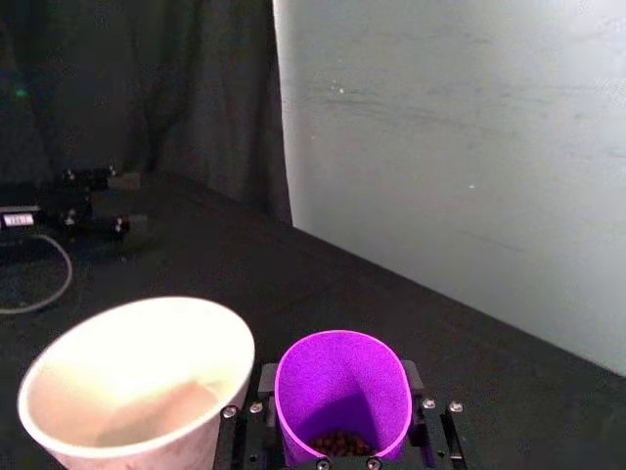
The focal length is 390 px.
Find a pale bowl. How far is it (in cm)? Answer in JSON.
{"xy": [138, 387], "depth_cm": 29.2}
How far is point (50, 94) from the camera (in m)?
0.705
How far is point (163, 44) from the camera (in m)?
0.785
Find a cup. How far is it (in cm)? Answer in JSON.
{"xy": [333, 376], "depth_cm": 16.6}
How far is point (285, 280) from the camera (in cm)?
47.0
